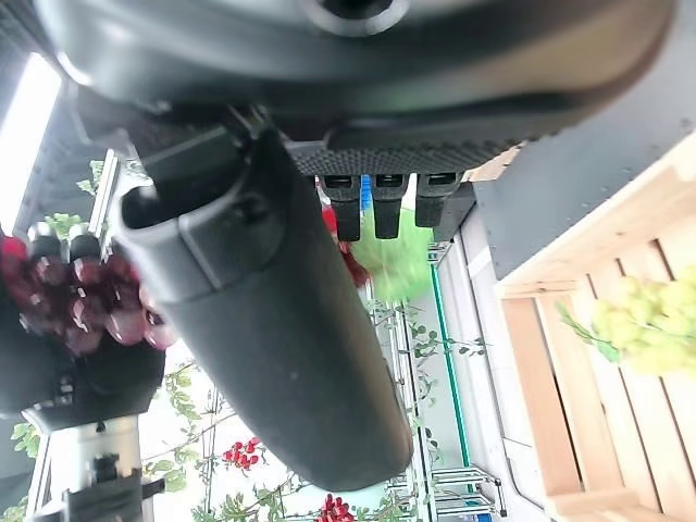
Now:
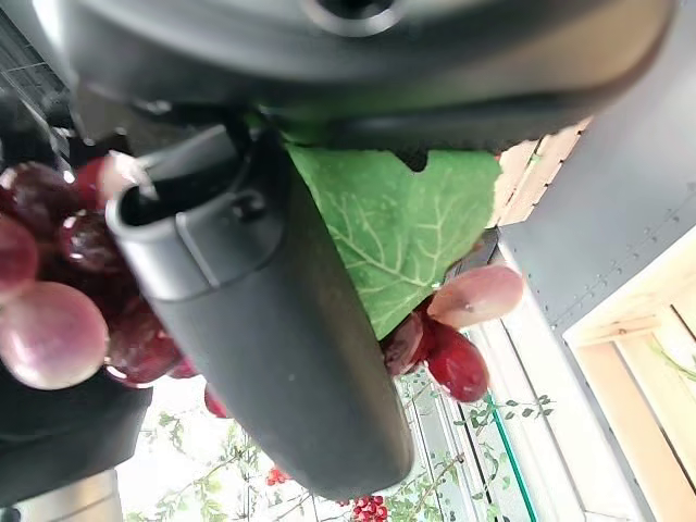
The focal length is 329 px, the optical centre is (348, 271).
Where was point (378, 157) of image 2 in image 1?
moved
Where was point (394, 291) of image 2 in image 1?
moved
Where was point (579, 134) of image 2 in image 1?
hidden
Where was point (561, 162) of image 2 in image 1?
hidden
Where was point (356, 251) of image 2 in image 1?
hidden
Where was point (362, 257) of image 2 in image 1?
hidden
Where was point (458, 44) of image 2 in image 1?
on the gripper
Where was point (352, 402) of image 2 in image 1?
on the gripper
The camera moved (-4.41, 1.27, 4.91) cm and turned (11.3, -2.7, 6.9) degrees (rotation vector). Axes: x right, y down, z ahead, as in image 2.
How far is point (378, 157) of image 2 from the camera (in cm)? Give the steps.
Same point in image 1: it moved, so can't triangulate
Estimated depth: about 6.3 cm
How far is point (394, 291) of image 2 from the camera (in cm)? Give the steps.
Same point in image 1: it moved, so can't triangulate
Estimated depth: about 8.1 cm
